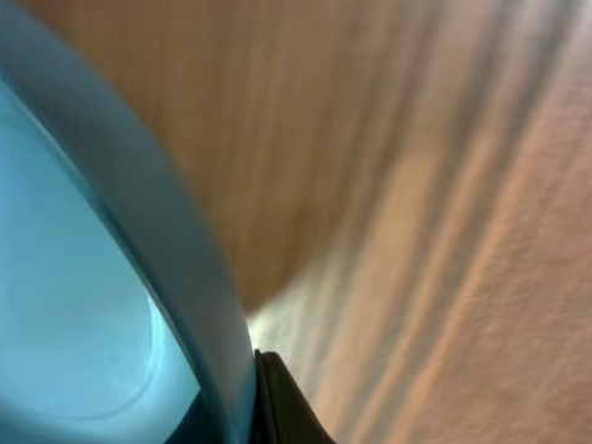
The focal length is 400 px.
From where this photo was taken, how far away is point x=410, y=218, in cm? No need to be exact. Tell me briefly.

The distance between the lens and point x=410, y=218 is 14 cm.

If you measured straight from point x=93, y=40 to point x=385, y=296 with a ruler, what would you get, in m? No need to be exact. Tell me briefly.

Point x=93, y=40 and point x=385, y=296 sit about 0.14 m from each other.

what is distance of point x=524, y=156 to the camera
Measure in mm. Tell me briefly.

Along the camera's viewing axis, point x=524, y=156 is 128 mm out.

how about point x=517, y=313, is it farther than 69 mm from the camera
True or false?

true

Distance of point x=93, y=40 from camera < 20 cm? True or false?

true

